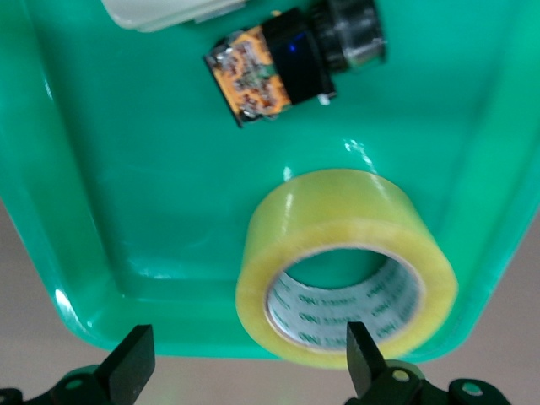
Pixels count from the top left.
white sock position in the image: white sock not found
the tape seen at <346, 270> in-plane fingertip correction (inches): right: 2.4, then up: 0.5
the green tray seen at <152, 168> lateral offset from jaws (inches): left: 2.2
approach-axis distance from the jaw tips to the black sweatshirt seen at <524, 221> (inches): can't see any black sweatshirt
